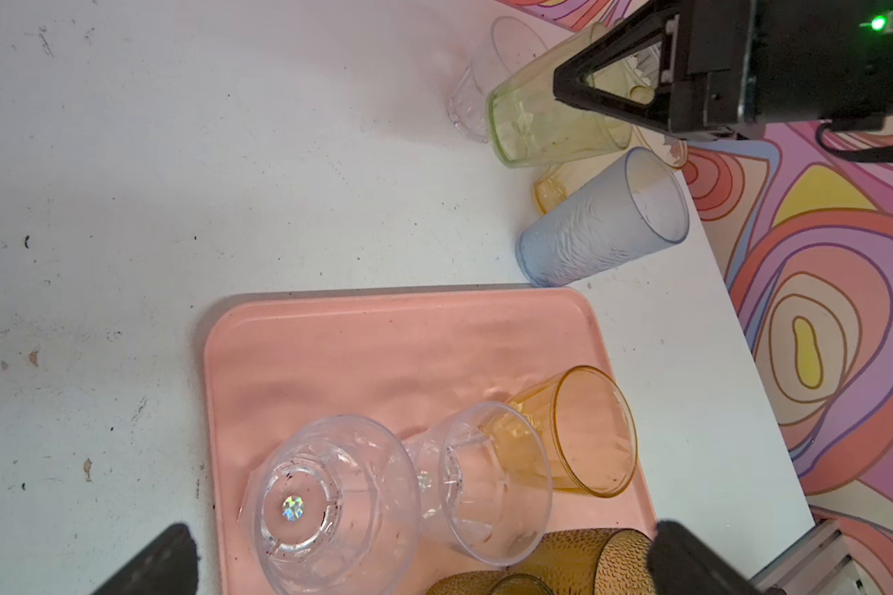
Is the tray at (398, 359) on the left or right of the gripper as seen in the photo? Left.
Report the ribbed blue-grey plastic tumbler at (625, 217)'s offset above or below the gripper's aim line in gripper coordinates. Down 34 mm.
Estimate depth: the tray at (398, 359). 365 mm.
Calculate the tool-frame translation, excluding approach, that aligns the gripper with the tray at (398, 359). Left 18 mm, down 124 mm.
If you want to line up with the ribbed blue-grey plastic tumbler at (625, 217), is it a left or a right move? Right.
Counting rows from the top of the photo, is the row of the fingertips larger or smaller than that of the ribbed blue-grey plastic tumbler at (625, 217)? Larger.
